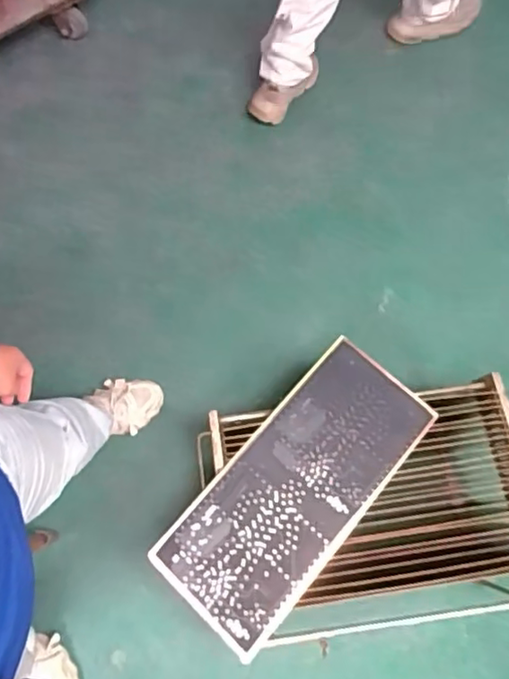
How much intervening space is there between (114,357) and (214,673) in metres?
0.644

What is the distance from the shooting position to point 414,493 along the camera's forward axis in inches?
44.09

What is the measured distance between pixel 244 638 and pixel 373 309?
2.420ft

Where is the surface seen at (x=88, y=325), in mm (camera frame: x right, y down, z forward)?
(-390, -44, 1343)

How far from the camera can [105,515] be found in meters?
1.246

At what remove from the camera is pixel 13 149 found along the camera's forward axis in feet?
4.667

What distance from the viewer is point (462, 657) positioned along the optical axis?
1254 millimetres

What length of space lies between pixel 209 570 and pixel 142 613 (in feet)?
0.841

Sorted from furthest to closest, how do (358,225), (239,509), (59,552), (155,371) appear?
(358,225)
(155,371)
(59,552)
(239,509)

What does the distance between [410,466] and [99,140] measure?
105.7 cm

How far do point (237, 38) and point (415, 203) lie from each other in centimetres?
68.9

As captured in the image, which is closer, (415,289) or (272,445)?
(272,445)

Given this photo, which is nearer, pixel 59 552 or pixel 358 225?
pixel 59 552

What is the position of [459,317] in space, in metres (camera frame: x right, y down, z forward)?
(0.461, -0.065, 1.423)

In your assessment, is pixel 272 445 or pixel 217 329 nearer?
pixel 272 445

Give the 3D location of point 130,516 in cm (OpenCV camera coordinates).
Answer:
(-26.3, 35.3, 124.9)

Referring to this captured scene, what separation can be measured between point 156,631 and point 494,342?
939mm

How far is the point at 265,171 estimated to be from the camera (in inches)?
58.98

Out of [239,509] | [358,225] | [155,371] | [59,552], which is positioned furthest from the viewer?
[358,225]

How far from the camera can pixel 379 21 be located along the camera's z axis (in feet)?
5.216

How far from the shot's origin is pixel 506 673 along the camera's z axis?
1260 millimetres

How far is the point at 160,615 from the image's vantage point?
119.7 cm

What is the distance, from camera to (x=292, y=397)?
1.134m
